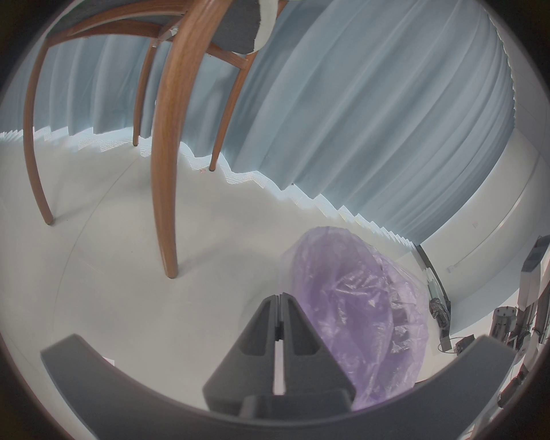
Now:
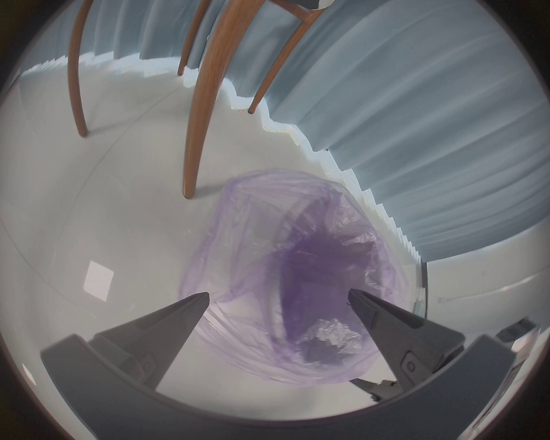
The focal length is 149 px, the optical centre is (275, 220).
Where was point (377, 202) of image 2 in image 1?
[354, 214]
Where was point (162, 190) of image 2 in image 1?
[142, 274]
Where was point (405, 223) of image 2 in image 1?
[386, 221]
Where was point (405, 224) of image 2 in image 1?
[386, 221]
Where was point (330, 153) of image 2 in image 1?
[296, 186]
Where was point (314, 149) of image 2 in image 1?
[282, 188]
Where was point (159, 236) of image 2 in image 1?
[154, 325]
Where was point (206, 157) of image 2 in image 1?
[180, 227]
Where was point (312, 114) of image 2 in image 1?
[269, 155]
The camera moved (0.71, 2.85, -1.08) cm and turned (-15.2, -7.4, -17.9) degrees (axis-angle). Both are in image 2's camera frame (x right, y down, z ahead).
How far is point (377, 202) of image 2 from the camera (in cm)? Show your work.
Match in image 1: (354, 214)
Lens distortion: too large to triangulate
Estimated depth ≈ 82.2 cm
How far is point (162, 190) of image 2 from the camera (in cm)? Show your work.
Match in image 1: (142, 274)
Lens distortion: too large to triangulate
Estimated depth ≈ 28.1 cm
